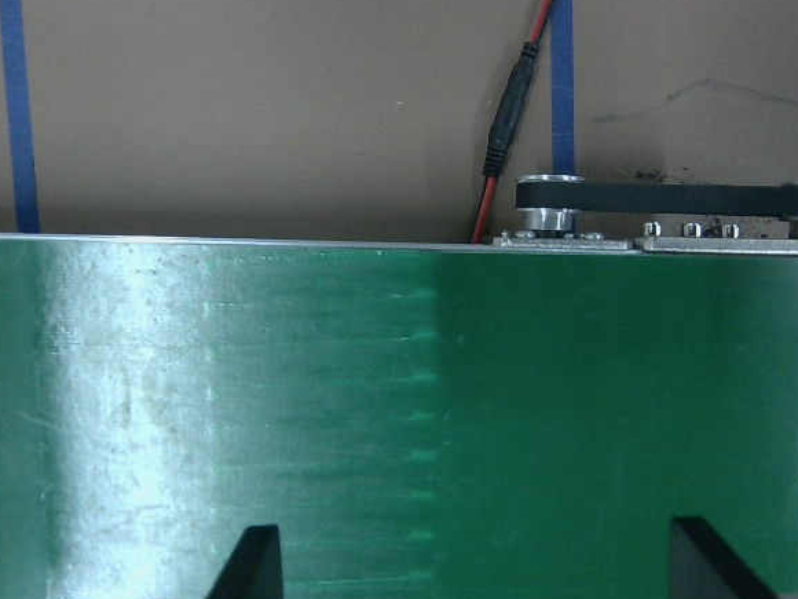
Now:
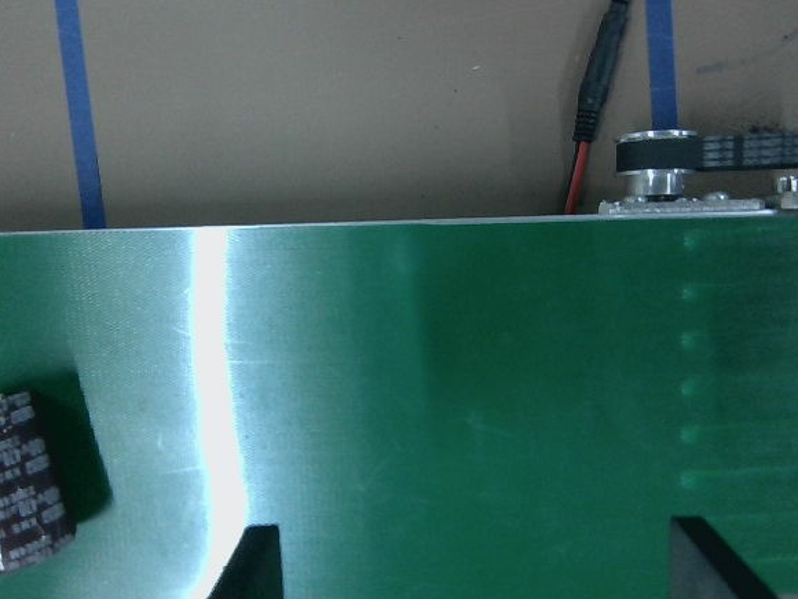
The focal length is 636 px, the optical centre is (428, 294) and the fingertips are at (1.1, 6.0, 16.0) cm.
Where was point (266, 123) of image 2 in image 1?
[200, 139]
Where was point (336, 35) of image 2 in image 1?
[270, 63]
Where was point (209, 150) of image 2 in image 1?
[144, 162]
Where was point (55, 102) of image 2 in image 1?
out of view
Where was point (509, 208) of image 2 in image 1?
[423, 232]
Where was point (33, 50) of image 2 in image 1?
out of view
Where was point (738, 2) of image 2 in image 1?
[630, 63]
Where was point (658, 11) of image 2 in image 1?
[561, 66]
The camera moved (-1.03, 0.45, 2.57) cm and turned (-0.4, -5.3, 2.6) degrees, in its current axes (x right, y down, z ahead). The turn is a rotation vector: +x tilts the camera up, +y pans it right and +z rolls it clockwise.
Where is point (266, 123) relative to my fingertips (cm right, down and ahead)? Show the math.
Match in image 1: (200, 139)
Lens distortion: small
Without the rotation = (200, 139) rotated by (0.4, 5.3, -2.6) degrees = (257, 148)
Shift in y = 148 - 123 = 25 px
Pixels from centre = 148 - 294 = -146 px
Depth = (focal length * move down - pixels from centre * move ahead) / shift = (636 * 0.45 - (-146) * 2.57) / 25 = (286.2 - (-375.22)) / 25 = 661.42 / 25 = 26.5 cm
Right of the camera = (x - centre x) * depth / focal length = (266 - 428) * 26.5 / 636 = -6.8 cm
Down from the camera = (y - centre y) * depth / focal length = (123 - 294) * 26.5 / 636 = -7.1 cm
From the fingertips = (right, down, depth) - fingertips = (-6.8, -7.1, 26.5) - (1.1, 6.0, 16.0) = (-7.9, -13.1, 10.5) cm
Between the fingers? no
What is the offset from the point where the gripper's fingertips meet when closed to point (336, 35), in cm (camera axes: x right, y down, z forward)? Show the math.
Match in image 1: (270, 63)
Lens distortion: small
Without the rotation = (270, 63) rotated by (0.4, 5.3, -2.6) degrees = (321, 68)
Shift in y = 68 - 35 = 33 px
Pixels from centre = 68 - 294 = -226 px
Depth = (focal length * move down - pixels from centre * move ahead) / shift = (636 * 0.45 - (-226) * 2.57) / 33 = (286.2 - (-580.82)) / 33 = 867.02 / 33 = 26.3 cm
Right of the camera = (x - centre x) * depth / focal length = (336 - 428) * 26.3 / 636 = -3.8 cm
Down from the camera = (y - centre y) * depth / focal length = (35 - 294) * 26.3 / 636 = -10.7 cm
From the fingertips = (right, down, depth) - fingertips = (-3.8, -10.7, 26.3) - (1.1, 6.0, 16.0) = (-4.9, -16.7, 10.3) cm
Between the fingers? no
